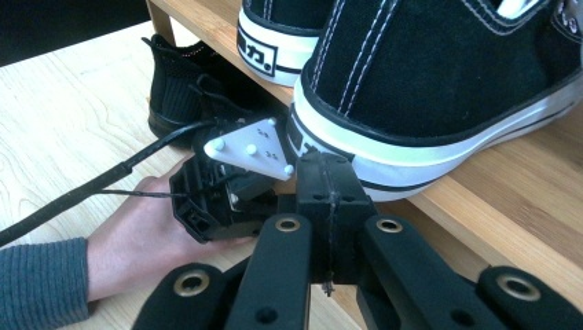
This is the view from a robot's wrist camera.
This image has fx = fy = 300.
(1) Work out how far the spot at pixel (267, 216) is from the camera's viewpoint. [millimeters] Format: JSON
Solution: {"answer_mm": 254}
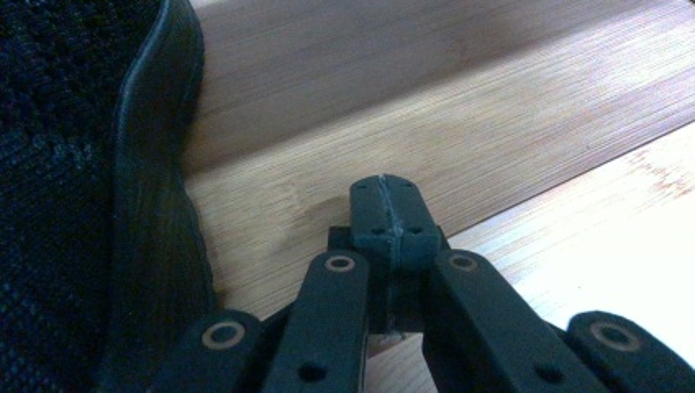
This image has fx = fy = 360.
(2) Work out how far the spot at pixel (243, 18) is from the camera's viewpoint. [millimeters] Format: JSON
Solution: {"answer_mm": 167}
